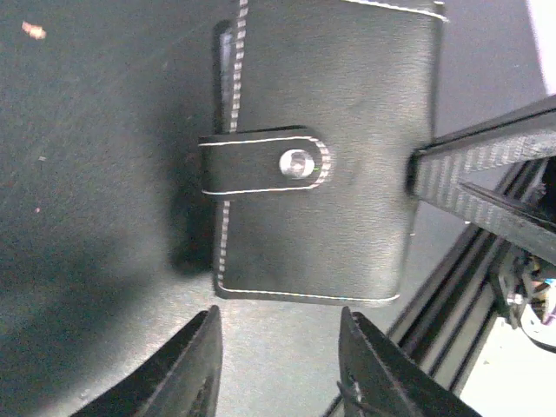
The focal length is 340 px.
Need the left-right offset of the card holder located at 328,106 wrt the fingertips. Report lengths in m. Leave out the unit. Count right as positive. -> +0.014
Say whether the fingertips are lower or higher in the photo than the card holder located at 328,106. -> lower
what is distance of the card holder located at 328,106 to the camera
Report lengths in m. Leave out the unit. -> 0.106
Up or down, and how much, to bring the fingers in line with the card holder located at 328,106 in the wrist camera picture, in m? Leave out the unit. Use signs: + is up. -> +0.055
